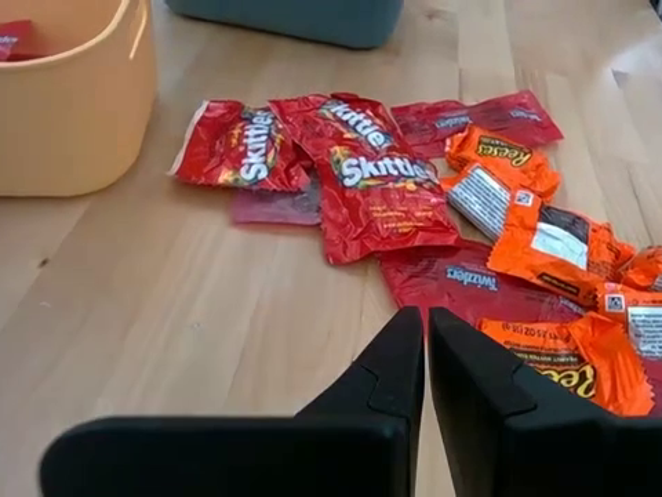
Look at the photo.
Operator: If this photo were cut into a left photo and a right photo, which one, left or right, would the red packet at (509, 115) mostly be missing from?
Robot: left
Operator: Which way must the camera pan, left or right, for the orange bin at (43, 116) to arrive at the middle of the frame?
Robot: left
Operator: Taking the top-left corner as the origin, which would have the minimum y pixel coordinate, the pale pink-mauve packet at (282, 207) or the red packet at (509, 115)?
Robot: the red packet
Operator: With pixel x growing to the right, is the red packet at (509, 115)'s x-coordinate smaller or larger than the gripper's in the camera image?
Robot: larger
